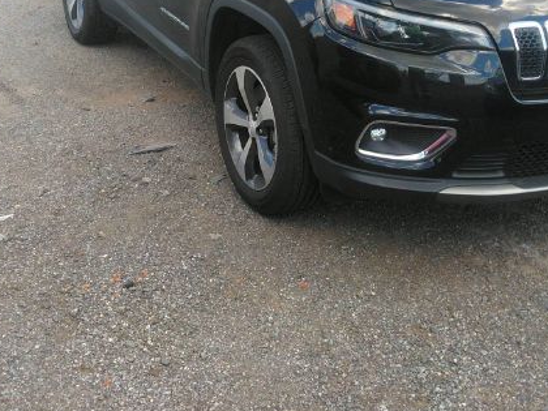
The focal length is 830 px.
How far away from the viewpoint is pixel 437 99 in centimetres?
296

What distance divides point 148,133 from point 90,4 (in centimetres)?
167

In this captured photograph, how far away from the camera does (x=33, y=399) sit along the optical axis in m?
2.74

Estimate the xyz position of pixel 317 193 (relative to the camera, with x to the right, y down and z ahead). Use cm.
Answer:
(19, -5, 361)

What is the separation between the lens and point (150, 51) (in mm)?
6218

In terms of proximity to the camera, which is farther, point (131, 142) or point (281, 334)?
point (131, 142)

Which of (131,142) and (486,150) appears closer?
(486,150)

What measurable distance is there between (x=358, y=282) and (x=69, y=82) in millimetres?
3041

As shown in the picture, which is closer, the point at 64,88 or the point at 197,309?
the point at 197,309

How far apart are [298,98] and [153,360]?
114cm

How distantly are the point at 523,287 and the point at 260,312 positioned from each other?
1.04 meters

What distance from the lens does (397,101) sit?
300 centimetres

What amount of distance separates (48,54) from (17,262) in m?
3.08

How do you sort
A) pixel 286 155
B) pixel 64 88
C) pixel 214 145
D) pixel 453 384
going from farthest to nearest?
pixel 64 88 > pixel 214 145 > pixel 286 155 > pixel 453 384

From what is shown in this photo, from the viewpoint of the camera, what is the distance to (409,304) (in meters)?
3.18

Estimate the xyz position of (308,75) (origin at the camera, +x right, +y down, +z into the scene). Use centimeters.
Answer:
(13, -50, 316)

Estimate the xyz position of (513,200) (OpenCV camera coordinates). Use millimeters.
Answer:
(905, -20, 3114)

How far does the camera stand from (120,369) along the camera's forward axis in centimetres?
287

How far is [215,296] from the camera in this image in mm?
3239

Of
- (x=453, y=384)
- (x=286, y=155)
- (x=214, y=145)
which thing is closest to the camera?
(x=453, y=384)

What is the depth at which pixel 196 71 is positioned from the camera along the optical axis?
4173 millimetres

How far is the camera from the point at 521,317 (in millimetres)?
3093

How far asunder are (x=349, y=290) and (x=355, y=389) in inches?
22.4
